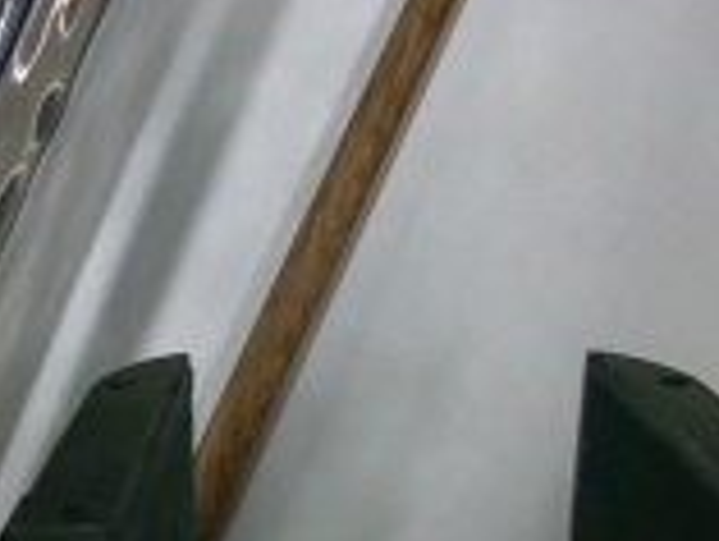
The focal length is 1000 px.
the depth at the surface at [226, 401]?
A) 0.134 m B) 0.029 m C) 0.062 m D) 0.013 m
A)
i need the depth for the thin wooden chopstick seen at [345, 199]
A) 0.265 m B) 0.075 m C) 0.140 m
C)
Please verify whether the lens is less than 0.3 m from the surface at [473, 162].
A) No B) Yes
B)
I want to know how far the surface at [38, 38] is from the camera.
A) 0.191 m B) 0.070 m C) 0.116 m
C)
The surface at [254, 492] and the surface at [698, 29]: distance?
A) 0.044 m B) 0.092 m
B)
